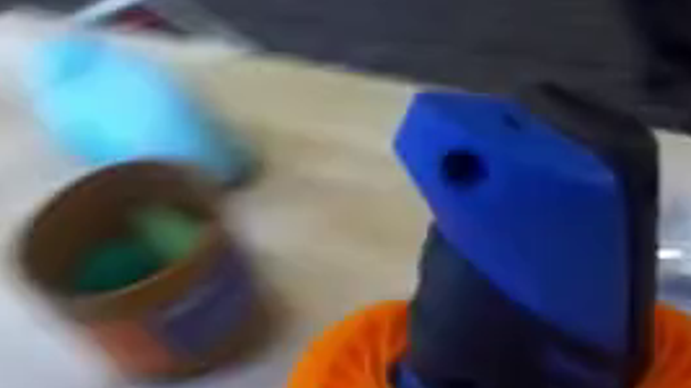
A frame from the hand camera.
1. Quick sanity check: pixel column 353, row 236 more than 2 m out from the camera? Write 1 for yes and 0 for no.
0
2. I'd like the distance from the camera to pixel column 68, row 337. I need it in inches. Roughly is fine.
Approx. 30 in.
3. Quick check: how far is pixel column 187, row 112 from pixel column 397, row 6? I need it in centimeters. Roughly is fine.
Approx. 209 cm.
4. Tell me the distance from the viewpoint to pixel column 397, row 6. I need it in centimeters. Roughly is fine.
Approx. 281 cm.
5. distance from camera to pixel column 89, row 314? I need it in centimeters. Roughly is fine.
Approx. 59 cm.
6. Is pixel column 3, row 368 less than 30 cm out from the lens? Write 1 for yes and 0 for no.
0
